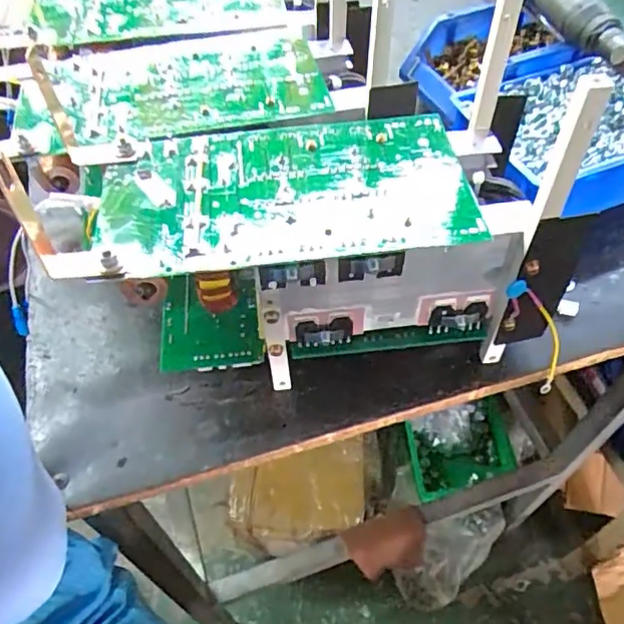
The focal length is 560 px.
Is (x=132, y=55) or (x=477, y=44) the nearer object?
(x=132, y=55)

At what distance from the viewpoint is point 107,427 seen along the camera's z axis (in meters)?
0.393

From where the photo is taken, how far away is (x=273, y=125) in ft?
1.250

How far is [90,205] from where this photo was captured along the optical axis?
1.150 feet

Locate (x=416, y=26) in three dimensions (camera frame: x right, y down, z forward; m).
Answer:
(0.150, -0.410, 0.805)

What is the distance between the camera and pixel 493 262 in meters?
0.347

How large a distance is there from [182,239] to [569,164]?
0.697 feet

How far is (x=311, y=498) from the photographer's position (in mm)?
962

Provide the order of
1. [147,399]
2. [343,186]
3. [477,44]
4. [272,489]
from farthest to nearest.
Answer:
[272,489], [477,44], [147,399], [343,186]

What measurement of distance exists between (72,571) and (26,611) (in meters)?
0.033

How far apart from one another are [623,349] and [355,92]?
0.284 metres

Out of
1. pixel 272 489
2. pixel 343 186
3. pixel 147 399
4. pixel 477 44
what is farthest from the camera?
pixel 272 489

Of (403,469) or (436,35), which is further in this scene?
(403,469)

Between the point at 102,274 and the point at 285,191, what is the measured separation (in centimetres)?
11.6

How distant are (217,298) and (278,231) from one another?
2.10 inches

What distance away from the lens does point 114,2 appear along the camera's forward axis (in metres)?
0.505

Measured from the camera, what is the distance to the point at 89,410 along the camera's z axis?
0.402 meters

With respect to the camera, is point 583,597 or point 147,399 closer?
point 147,399

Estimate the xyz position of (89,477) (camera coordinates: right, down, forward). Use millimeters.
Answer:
(-148, 110, 373)

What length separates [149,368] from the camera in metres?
0.426

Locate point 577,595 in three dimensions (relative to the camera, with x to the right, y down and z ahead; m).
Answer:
(0.478, 0.510, 1.009)

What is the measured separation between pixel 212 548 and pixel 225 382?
0.778 meters

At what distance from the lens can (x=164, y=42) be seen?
0.455 meters
